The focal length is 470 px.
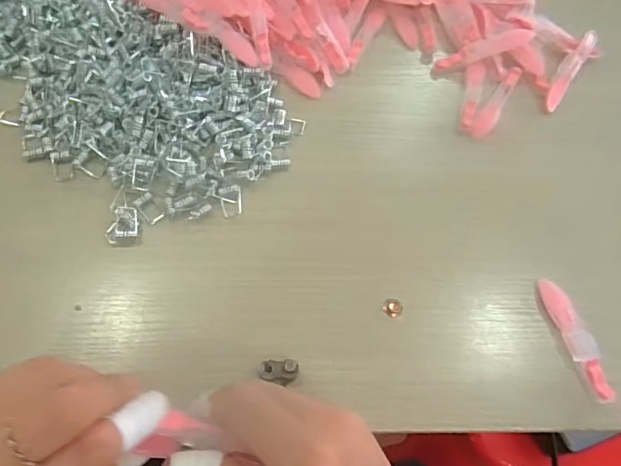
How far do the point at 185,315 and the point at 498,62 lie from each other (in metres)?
0.318

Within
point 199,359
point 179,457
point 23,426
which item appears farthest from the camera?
point 199,359

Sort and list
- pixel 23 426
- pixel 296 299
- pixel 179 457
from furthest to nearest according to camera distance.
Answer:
pixel 296 299, pixel 179 457, pixel 23 426

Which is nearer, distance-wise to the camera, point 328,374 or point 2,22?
point 328,374

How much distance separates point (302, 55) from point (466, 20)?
0.469ft

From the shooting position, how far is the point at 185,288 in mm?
298

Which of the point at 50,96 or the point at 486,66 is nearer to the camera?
the point at 50,96

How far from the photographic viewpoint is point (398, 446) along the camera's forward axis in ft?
2.205

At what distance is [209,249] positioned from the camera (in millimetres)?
315

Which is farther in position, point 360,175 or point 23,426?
point 360,175

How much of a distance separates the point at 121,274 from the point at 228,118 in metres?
0.140

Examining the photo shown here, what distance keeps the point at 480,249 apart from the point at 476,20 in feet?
0.664

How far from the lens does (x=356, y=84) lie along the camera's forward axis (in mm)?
394

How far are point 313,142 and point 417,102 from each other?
90 millimetres

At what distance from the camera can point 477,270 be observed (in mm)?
337

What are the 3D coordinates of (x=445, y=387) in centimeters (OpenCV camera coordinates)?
(8.0, 9.4, 29.3)

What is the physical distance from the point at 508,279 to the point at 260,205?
0.174 meters

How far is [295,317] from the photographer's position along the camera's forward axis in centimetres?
30.1

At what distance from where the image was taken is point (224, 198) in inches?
12.88

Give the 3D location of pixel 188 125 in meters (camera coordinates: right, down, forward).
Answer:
(-0.089, -0.077, 0.340)

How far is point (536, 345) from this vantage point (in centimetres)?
31.2

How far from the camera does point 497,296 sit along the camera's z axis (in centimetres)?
32.9

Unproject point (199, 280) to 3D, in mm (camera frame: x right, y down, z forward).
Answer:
(-73, 31, 303)
